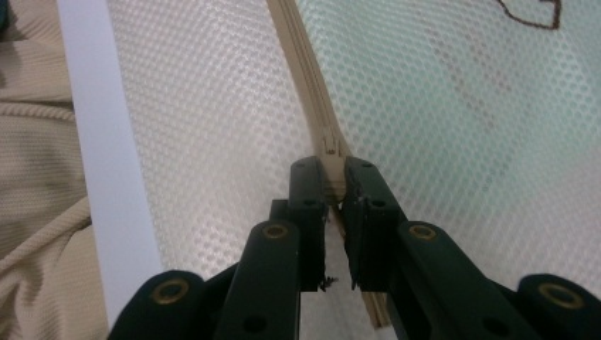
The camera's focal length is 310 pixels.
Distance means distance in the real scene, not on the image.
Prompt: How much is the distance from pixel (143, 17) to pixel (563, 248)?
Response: 225 mm

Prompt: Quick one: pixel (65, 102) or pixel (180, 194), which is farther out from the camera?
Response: Pixel (65, 102)

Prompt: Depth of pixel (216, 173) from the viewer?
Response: 140 mm

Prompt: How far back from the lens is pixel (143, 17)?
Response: 154 mm

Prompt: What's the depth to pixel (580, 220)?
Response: 137 mm

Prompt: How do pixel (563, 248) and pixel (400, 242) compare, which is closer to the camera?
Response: Pixel (400, 242)

